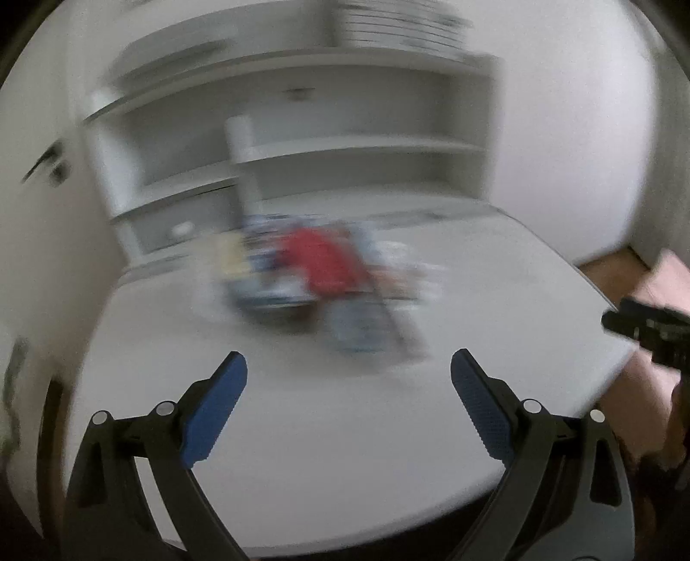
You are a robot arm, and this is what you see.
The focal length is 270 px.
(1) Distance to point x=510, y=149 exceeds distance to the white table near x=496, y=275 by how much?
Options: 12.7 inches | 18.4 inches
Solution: 12.7 inches
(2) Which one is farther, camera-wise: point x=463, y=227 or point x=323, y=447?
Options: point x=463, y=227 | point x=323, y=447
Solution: point x=463, y=227
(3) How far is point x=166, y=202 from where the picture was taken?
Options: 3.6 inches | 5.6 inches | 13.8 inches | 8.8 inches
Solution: 13.8 inches
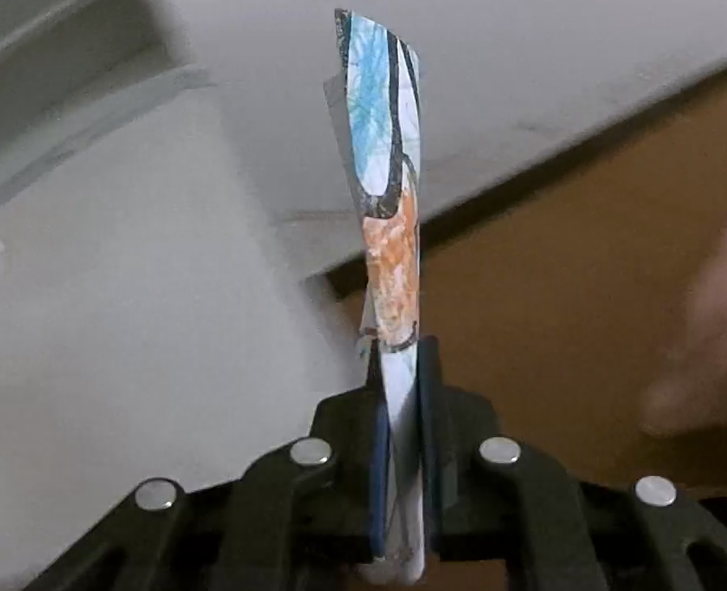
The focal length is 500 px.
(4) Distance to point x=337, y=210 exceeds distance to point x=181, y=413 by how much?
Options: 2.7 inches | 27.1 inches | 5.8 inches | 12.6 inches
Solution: 27.1 inches
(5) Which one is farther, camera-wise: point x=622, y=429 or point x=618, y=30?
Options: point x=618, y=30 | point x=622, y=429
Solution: point x=618, y=30
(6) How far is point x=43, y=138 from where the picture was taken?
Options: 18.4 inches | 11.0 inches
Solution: 18.4 inches
